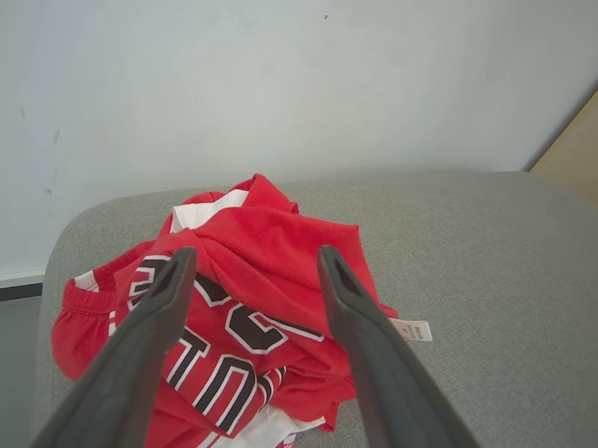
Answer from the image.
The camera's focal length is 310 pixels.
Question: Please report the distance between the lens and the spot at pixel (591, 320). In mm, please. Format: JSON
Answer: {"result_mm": 325}

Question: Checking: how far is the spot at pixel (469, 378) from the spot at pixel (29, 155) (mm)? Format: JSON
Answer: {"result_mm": 572}

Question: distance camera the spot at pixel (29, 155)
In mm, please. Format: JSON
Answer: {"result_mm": 379}

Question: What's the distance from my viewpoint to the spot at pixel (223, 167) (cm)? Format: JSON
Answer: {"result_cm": 51.4}

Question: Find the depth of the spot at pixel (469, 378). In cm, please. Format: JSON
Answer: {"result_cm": 23.8}

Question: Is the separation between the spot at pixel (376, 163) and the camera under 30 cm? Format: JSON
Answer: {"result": false}

